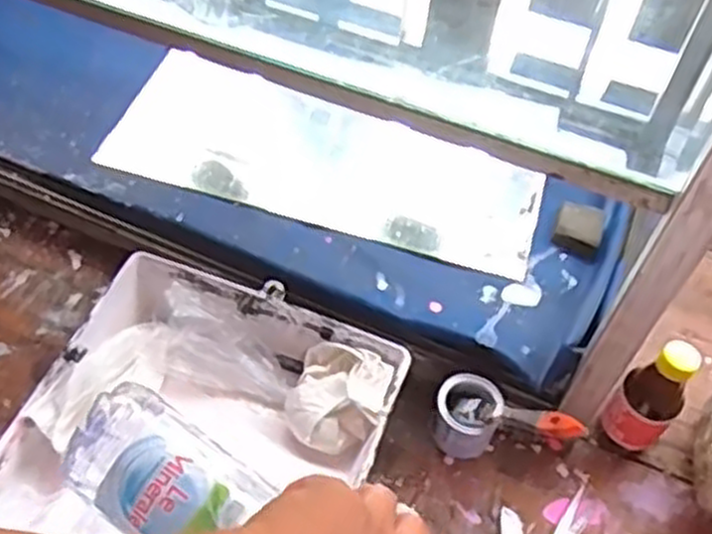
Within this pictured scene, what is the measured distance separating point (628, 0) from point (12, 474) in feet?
1.973

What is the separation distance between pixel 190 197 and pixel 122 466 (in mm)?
489

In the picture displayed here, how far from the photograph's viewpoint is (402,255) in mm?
833

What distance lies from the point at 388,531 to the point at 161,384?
432 millimetres

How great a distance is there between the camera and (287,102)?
1.162 m

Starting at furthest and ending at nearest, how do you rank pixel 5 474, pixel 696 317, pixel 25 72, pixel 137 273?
1. pixel 25 72
2. pixel 696 317
3. pixel 137 273
4. pixel 5 474

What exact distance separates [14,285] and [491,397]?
50.3cm

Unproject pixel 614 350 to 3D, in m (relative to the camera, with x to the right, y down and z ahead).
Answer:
(0.198, 0.064, 0.629)

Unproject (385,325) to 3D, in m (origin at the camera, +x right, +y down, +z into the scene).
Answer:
(0.027, 0.054, 0.755)

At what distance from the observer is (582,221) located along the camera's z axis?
875 millimetres

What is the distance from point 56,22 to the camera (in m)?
0.991

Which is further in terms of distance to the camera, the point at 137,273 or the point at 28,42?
the point at 28,42

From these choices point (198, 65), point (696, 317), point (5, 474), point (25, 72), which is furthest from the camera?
point (198, 65)

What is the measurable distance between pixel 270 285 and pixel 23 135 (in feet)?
1.226

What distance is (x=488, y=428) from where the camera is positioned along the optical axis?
28.07 inches

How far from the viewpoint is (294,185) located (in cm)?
121.3

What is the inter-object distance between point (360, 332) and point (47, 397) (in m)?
0.288

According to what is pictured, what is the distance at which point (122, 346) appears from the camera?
29.51 inches

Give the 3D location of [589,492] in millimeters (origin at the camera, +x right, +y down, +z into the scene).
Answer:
(208, 202, 739)

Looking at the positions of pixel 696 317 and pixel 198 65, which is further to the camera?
pixel 198 65

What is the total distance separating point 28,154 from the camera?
0.873 m

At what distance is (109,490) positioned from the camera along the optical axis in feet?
1.295

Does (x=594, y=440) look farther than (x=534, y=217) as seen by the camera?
No
